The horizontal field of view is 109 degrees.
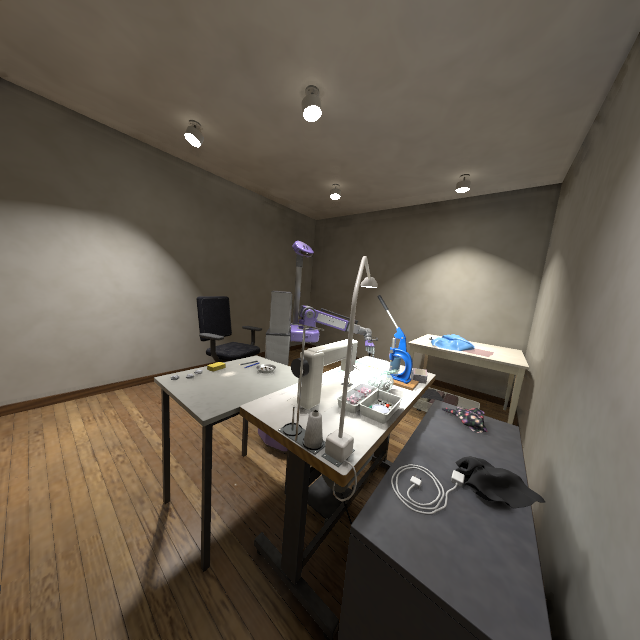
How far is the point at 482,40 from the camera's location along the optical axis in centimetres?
120.1

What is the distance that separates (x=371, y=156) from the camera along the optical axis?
7.563 feet

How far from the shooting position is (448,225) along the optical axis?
10.451 feet

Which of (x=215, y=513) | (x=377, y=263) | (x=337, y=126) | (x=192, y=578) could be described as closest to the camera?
(x=192, y=578)

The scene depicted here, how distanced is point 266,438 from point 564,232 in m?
2.975

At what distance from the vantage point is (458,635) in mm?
494

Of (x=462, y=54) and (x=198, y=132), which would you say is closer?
(x=462, y=54)

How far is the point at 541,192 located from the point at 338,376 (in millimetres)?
3238

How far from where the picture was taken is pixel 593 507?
0.737 meters

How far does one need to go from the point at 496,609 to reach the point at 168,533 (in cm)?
140.1

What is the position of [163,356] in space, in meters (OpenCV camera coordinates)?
(-1.943, 0.453, 2.829)

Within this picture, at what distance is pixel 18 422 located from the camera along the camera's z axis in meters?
1.870

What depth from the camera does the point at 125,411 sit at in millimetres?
2137

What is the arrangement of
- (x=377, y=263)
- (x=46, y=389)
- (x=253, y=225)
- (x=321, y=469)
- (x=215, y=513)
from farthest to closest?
(x=377, y=263)
(x=253, y=225)
(x=46, y=389)
(x=215, y=513)
(x=321, y=469)

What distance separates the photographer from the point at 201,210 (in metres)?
2.919

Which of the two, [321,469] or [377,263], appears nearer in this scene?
[321,469]

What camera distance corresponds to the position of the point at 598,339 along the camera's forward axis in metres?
0.926

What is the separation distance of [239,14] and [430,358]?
12.298ft

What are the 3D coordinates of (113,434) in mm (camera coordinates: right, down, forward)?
(-1652, 916, 1823)

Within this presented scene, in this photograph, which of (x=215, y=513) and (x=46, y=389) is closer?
(x=215, y=513)

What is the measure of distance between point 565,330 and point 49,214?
4000 millimetres

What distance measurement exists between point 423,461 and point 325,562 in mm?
718

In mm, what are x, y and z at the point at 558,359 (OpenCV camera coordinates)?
(1476, 244, 1410)
